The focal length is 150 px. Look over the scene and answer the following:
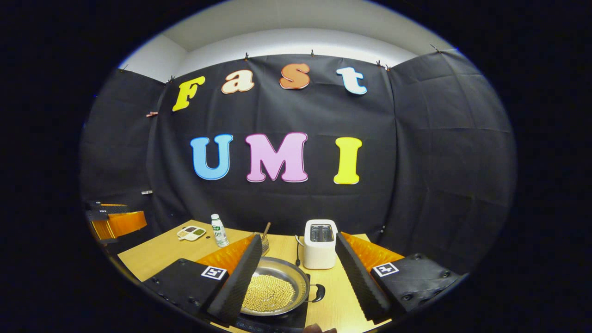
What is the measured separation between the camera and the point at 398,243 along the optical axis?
0.73m

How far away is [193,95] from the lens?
2.725 ft

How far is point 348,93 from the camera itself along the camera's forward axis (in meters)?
0.87

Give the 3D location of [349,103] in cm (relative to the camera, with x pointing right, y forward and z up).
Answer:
(36.4, 87.1, 51.8)

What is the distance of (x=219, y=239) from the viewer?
590 millimetres

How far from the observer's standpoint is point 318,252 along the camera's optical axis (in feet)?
1.43

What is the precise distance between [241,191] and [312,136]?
23.79 inches

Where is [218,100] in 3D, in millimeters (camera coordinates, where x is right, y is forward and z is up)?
(-567, 871, 582)

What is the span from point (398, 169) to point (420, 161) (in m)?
0.19

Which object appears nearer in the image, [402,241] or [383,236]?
[402,241]

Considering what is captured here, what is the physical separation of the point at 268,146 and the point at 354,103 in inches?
26.67

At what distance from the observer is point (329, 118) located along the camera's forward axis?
2.892ft

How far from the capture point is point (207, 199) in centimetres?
92.6

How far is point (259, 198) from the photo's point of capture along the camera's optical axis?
917mm

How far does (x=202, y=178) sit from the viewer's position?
0.91 meters

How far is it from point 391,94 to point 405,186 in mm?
811

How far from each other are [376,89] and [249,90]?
3.126 ft

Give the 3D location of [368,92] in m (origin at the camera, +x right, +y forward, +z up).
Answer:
(0.531, 0.860, 0.654)

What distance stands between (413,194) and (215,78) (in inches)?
67.23
